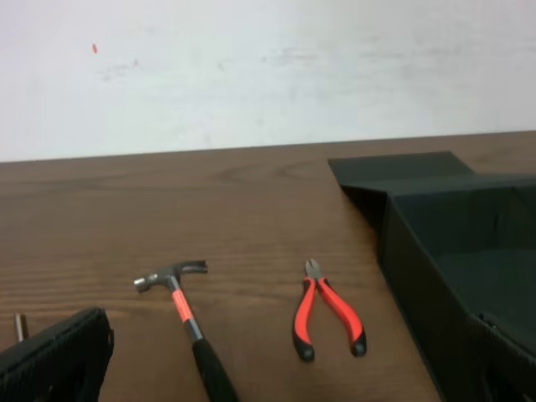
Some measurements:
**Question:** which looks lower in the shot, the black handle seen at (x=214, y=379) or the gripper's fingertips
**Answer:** the black handle seen at (x=214, y=379)

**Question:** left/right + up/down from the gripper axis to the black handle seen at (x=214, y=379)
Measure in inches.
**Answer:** left 2.0 inches, down 5.9 inches

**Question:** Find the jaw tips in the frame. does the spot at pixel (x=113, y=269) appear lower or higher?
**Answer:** higher

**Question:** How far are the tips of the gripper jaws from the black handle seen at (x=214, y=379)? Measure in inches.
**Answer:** 7.4 inches

